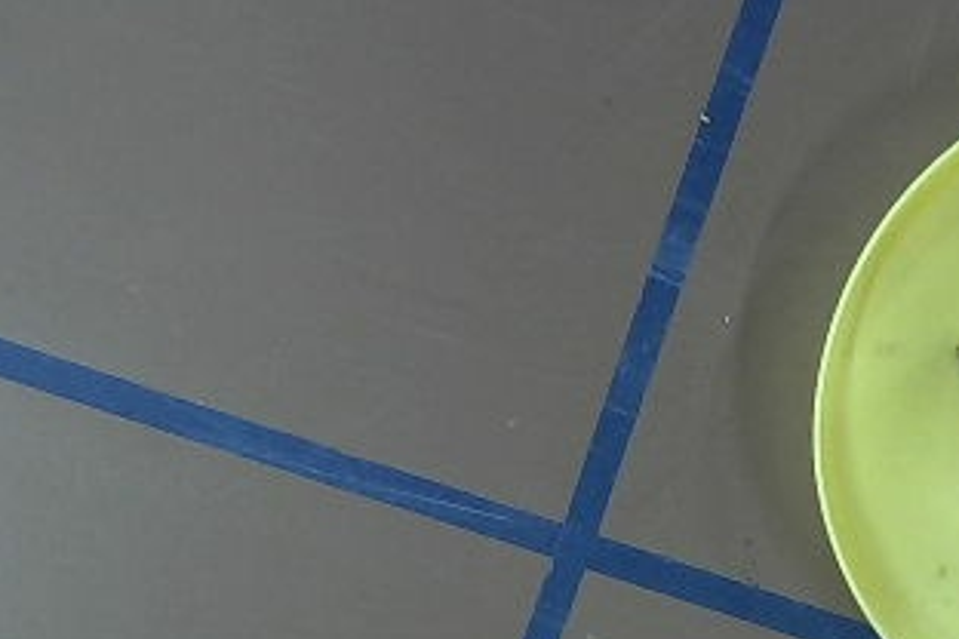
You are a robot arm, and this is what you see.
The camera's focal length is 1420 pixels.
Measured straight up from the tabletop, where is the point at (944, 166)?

0.018 meters

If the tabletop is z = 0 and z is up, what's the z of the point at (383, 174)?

0.000 meters

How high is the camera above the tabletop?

0.384 meters

